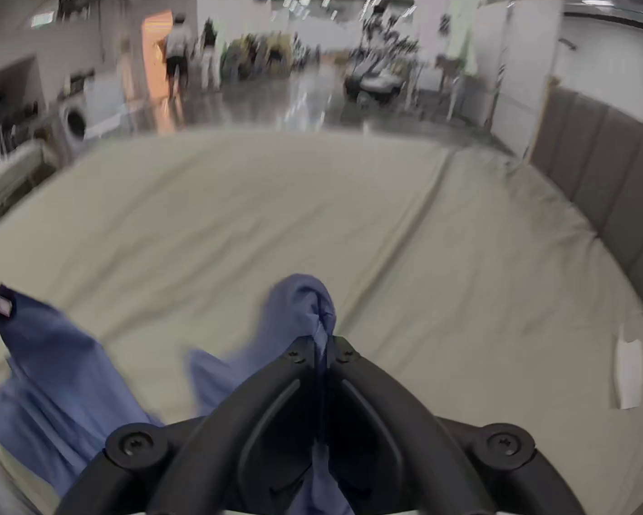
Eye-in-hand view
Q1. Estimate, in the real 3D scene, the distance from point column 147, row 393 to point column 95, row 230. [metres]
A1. 0.40 m.

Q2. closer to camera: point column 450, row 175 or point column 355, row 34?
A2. Point column 450, row 175.

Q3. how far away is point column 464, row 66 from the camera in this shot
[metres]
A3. 2.33 m.

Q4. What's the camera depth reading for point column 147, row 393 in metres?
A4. 0.22 m.

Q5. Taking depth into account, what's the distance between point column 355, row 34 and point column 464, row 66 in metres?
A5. 4.56 m.

